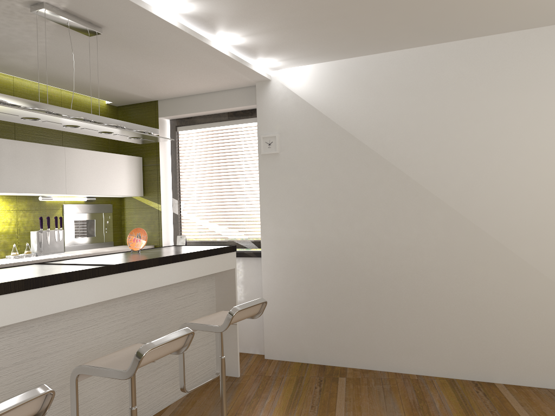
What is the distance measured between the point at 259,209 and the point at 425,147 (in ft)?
5.89

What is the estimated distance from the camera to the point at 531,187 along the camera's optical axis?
145 inches

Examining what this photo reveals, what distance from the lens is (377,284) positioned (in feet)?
13.7

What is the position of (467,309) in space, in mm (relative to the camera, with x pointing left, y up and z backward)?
(-1534, -821, -3882)

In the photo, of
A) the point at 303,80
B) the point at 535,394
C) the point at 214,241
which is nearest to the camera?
the point at 535,394

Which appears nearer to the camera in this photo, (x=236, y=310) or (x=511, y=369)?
(x=236, y=310)

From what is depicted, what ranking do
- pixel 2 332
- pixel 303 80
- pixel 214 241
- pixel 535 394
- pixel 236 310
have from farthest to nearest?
pixel 214 241 → pixel 303 80 → pixel 535 394 → pixel 236 310 → pixel 2 332

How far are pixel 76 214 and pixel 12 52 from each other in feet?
5.80

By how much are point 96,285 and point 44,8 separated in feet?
5.31

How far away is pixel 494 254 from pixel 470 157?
789 millimetres

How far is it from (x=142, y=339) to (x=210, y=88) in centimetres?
258

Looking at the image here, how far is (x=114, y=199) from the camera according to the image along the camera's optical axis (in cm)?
538

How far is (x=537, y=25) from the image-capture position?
3.63 meters

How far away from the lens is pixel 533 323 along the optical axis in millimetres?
3692

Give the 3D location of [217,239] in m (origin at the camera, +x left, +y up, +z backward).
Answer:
(1.77, -0.94, -14.21)

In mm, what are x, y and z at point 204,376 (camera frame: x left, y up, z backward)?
(609, -1411, -4017)

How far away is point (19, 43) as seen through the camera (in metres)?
3.40

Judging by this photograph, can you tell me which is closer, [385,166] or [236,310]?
[236,310]

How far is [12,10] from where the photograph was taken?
287 cm

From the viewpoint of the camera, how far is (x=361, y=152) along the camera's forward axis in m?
4.22

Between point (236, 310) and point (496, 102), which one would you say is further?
point (496, 102)

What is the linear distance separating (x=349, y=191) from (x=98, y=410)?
259cm

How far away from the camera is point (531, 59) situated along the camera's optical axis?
3685mm
